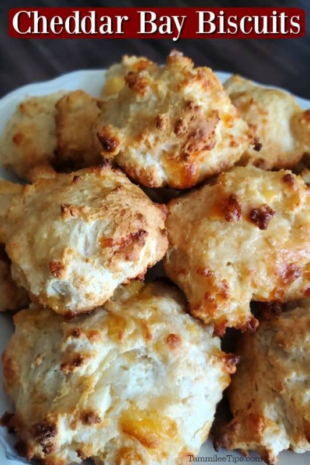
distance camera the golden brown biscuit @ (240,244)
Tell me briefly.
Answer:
Its depth is about 293 millimetres.
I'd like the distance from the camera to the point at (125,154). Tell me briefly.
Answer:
I'd estimate 299 millimetres.
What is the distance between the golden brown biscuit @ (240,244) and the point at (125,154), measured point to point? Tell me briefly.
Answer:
About 58 millimetres, straight-line.
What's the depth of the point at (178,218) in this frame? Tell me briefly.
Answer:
I'd say 301 millimetres.
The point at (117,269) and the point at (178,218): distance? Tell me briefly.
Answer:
Just about 39 millimetres.
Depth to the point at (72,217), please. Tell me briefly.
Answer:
Its depth is about 276 millimetres.
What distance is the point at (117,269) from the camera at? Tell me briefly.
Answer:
Around 276 millimetres.
